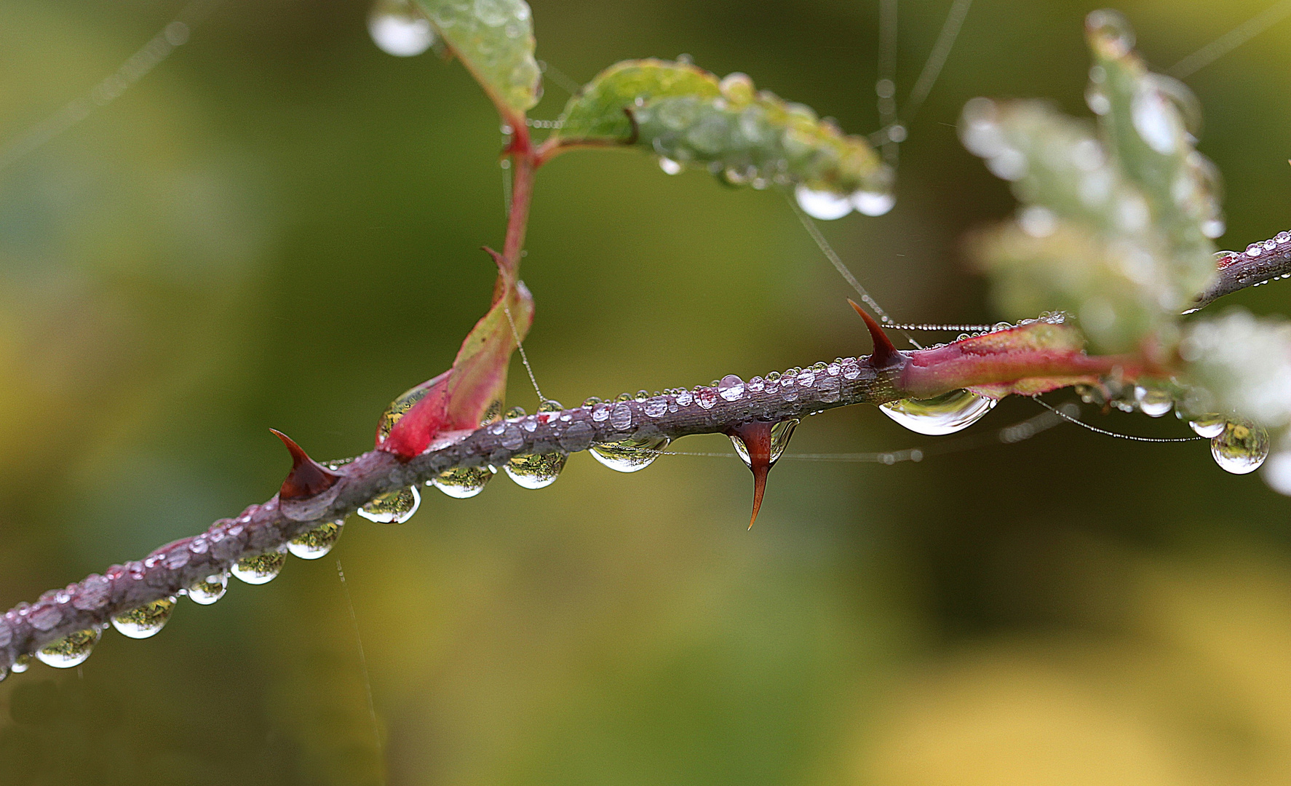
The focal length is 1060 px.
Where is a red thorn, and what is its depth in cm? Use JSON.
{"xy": [757, 458], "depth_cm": 6.0}
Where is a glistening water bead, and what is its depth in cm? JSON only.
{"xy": [939, 412], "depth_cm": 7.1}
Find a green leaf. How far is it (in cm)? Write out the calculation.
Location: (720, 129)
Edge pixels: (572, 98), (890, 170)
Span in pixels = √((890 - 572)² + (170 - 98)²) = 326 px
Real span ≈ 2.1 cm
Distance from the camera = focal length × real span / span in pixels = 1060 × 2.1 / 326 = 6.8 cm
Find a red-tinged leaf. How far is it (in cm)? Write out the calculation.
Location: (1009, 362)
Edge pixels: (902, 372), (1137, 359)
Span in pixels = √((1137 - 902)² + (372 - 359)²) = 235 px
Real span ≈ 1.2 cm
Distance from the camera = focal length × real span / span in pixels = 1060 × 1.2 / 235 = 5.4 cm
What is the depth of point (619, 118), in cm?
7.0
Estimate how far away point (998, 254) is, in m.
0.040
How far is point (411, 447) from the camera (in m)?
0.060
